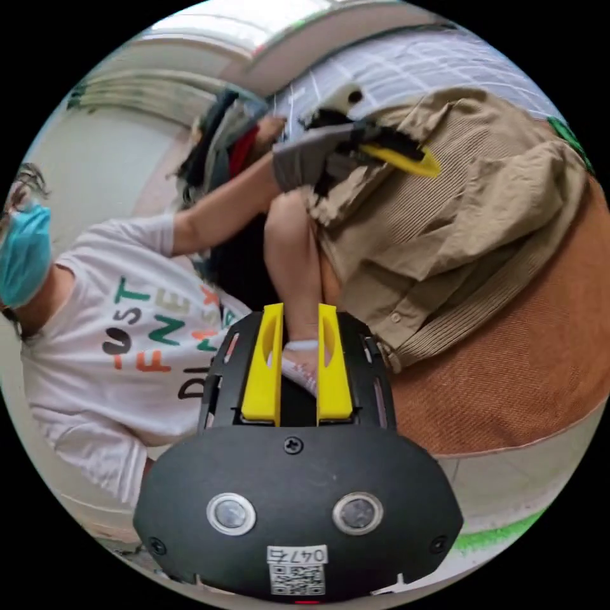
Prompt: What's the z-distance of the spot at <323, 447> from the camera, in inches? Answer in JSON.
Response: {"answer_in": 1.8}

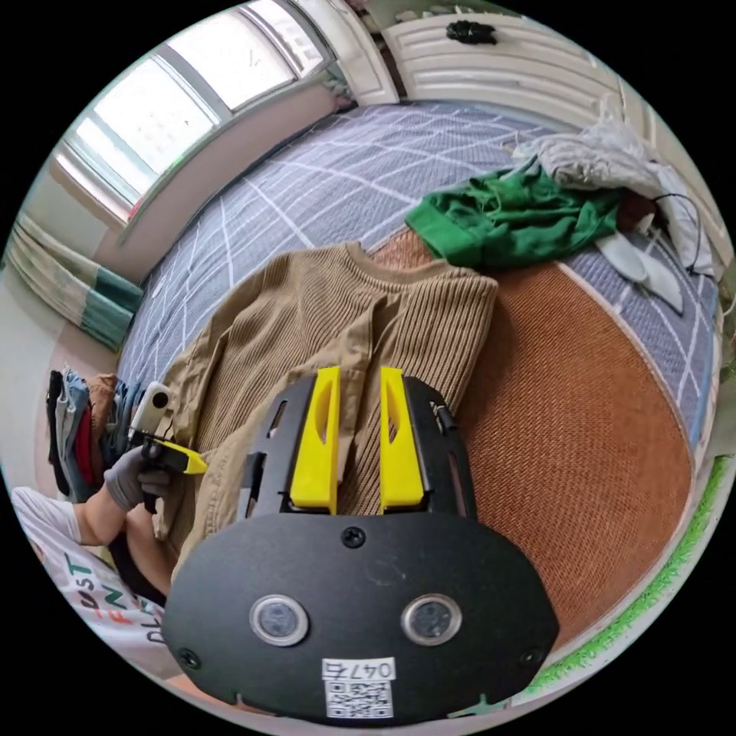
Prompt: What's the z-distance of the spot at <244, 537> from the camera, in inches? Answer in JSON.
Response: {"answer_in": 1.7}

